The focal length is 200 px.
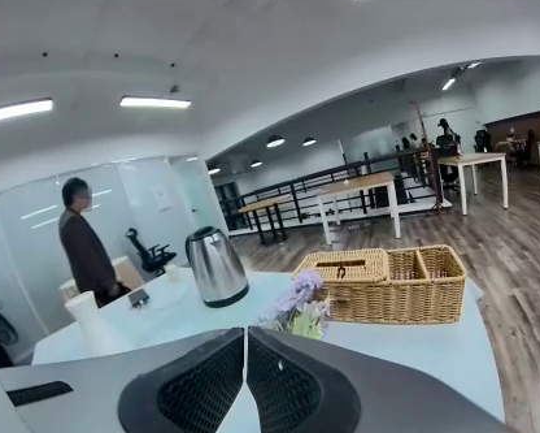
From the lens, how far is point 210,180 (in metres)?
4.533

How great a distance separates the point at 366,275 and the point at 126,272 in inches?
103.08

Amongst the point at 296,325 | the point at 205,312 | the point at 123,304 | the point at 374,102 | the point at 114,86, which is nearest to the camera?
the point at 296,325

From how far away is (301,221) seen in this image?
386.8 cm

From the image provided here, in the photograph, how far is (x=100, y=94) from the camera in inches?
89.90

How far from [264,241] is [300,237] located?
25.07 inches

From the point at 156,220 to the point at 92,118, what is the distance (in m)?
2.246

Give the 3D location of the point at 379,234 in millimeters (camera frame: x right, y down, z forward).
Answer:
(1387, 209, 2349)

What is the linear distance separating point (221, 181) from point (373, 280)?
16.885 ft

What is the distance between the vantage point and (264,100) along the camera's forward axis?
3379 millimetres

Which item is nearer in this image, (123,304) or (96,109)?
(123,304)

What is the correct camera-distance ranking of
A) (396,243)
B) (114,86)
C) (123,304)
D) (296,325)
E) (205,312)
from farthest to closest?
1. (114,86)
2. (396,243)
3. (123,304)
4. (205,312)
5. (296,325)

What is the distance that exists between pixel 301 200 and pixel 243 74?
8.742 ft

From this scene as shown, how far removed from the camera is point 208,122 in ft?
13.439

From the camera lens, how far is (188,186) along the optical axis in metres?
4.184

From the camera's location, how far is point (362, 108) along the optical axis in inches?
141.02

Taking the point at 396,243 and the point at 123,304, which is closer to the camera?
the point at 123,304

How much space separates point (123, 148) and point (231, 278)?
391.9 centimetres

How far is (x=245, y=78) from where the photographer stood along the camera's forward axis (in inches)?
130.76

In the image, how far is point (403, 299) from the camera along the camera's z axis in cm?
26.2

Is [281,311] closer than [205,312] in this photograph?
Yes

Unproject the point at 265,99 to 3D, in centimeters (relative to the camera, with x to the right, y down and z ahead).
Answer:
(-4.6, -213.7, 336.0)

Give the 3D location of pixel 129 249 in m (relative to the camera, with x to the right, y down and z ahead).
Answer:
(-2.417, 0.527, 2.844)
